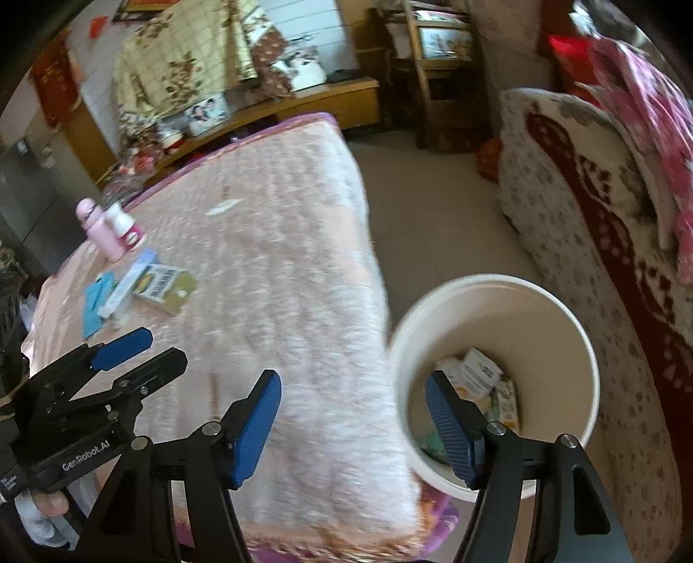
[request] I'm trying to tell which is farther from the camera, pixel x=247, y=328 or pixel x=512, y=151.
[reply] Pixel x=512, y=151.
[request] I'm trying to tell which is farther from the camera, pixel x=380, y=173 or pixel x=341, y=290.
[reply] Pixel x=380, y=173.
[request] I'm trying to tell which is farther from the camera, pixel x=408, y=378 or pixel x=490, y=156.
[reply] Pixel x=490, y=156.
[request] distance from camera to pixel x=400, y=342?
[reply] About 278 mm.
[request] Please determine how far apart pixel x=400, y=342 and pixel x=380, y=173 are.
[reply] About 1091 mm.
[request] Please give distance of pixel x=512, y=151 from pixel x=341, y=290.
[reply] About 755 mm.
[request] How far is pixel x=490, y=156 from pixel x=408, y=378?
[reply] About 1038 mm.
